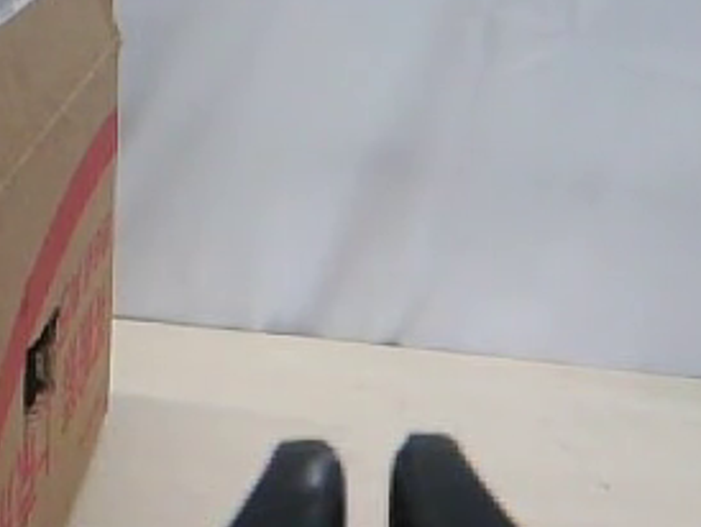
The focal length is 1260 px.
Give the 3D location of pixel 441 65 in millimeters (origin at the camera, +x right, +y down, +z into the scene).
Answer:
(46, -102, 645)

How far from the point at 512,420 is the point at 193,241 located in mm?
194

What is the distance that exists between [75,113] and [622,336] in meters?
0.39

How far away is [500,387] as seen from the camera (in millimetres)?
673

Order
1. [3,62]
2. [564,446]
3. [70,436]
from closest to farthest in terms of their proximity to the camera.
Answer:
[3,62] < [70,436] < [564,446]

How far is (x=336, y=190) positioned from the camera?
0.67m

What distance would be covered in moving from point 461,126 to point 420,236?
0.07 m

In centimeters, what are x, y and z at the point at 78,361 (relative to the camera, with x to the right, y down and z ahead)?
(-10.7, 3.9, 49.3)

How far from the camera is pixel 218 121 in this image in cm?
65.1

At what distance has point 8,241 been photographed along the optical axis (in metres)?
0.34

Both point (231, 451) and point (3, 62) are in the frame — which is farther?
point (231, 451)

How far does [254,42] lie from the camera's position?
2.085 feet

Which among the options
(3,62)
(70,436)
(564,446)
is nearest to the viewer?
(3,62)

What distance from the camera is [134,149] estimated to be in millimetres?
653

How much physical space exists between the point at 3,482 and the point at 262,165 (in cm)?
31.6

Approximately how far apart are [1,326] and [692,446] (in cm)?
40.1

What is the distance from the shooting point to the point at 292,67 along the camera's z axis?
25.32 inches

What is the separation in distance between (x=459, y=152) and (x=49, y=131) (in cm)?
32.4

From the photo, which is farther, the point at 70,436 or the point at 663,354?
the point at 663,354

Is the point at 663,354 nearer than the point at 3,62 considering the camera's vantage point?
No

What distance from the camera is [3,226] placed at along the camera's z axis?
1.093ft

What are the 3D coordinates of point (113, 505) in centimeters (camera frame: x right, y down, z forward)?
(-9.9, 10.1, 52.5)

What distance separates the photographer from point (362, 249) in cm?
68.5
